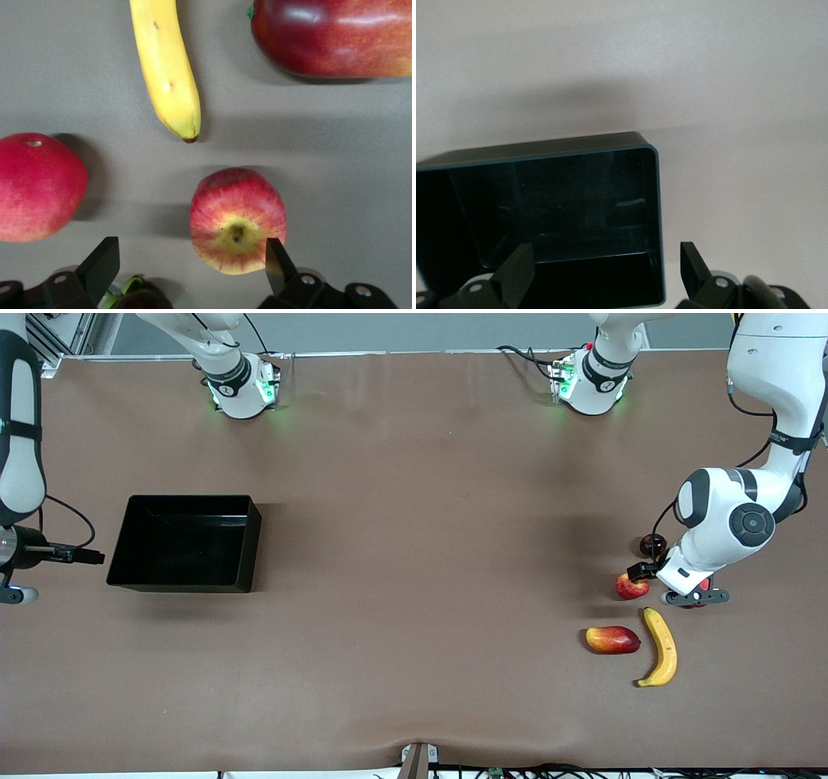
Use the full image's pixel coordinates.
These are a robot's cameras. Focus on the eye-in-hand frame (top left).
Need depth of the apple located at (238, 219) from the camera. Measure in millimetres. It's roughly 157 millimetres from the lens.
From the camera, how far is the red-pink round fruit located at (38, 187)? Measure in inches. I'd say 6.4 inches.
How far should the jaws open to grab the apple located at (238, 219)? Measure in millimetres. 63 millimetres, roughly.
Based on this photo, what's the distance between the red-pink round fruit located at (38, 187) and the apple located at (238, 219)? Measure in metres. It's about 0.132 metres.
